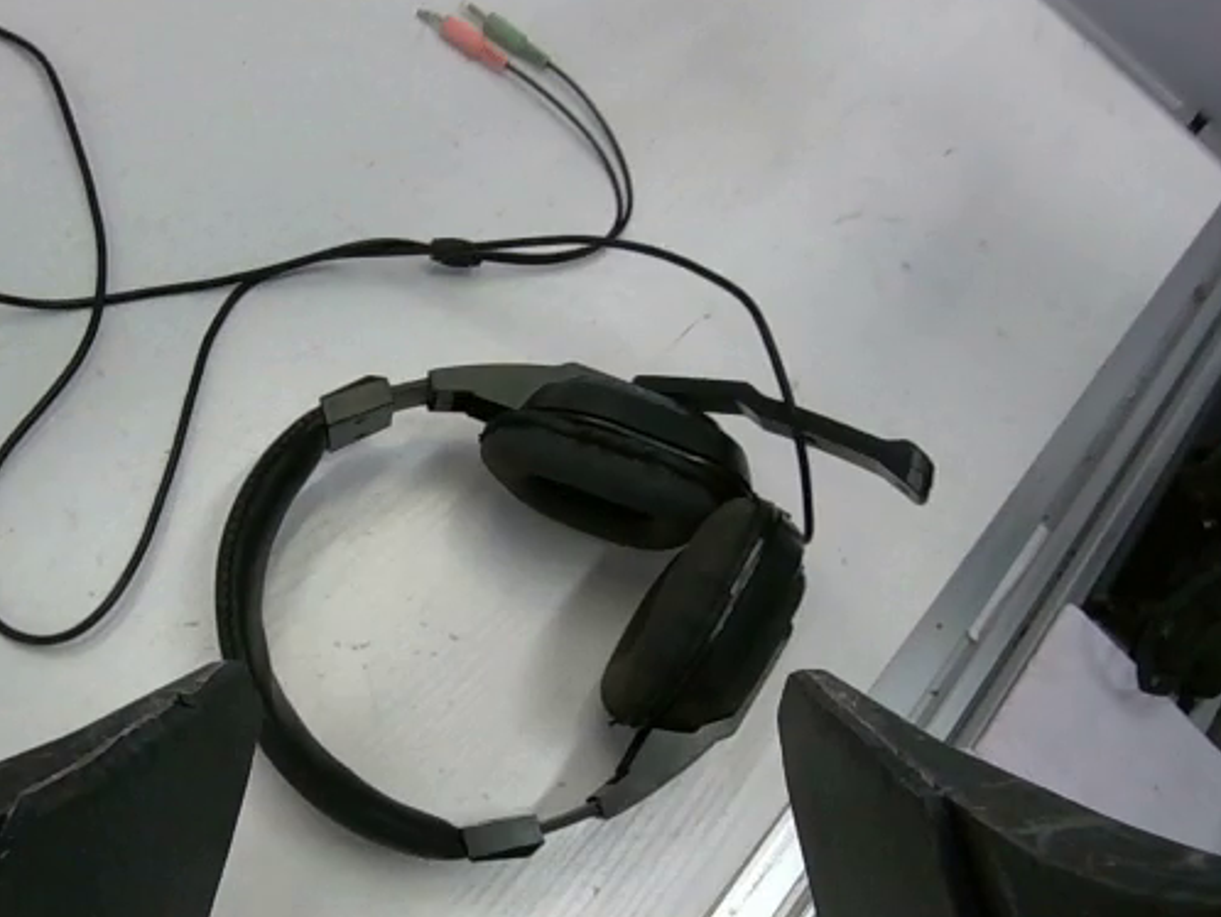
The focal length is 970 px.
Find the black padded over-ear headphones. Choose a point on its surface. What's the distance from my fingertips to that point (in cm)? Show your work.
Where the fingertips would meet: pixel (513, 689), depth ≈ 14.9 cm
Black padded over-ear headphones: pixel (628, 462), depth ≈ 31.4 cm
Forward = object depth − fingertip depth = 31.4 − 14.9 = 16.5 cm
Right of the fingertips ≈ 3.2 cm
Down from the fingertips ≈ -5.5 cm
Straight-line distance = √(forward² + right² + down²) = √(16.5² + 3.2² + (-5.5)²) = 17.7 cm
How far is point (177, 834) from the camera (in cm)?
12.1
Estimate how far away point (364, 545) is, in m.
0.350
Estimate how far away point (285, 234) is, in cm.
37.9
